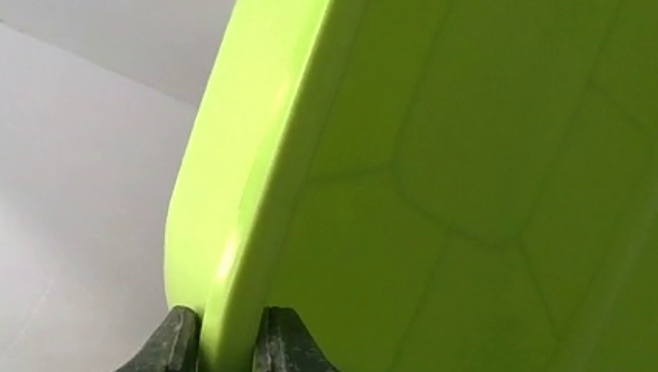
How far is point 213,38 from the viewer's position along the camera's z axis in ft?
2.55

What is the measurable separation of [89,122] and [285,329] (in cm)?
79.7

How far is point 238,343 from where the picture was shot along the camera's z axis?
130 mm

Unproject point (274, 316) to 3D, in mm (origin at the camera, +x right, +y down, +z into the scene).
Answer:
(-11, 26, 131)

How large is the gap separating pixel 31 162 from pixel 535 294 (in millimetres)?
732

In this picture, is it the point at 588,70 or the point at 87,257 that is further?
the point at 87,257

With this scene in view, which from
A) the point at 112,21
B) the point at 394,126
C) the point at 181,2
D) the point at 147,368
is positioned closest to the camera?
the point at 147,368

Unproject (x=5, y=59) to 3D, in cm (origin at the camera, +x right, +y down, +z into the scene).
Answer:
(-41.1, -16.0, 83.6)

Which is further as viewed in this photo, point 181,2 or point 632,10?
point 181,2

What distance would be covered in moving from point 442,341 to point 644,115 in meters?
0.10

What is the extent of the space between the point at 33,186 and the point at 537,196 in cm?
72.1

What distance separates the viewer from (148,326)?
2.619ft

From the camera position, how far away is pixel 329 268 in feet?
0.63

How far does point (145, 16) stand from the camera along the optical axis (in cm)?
77.8

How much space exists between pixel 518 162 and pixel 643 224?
0.163ft

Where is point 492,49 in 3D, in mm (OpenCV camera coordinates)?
(48, -40, 208)

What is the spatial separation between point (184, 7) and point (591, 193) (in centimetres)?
60.7

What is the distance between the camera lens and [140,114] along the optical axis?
88.1cm

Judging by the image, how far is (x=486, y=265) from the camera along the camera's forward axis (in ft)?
0.71

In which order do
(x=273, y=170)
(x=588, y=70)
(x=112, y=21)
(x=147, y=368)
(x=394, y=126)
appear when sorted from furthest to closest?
(x=112, y=21) > (x=588, y=70) > (x=394, y=126) > (x=273, y=170) > (x=147, y=368)

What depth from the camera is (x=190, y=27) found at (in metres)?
0.78

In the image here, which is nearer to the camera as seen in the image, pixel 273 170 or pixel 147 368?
pixel 147 368

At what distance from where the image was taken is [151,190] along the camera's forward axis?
2.802 ft
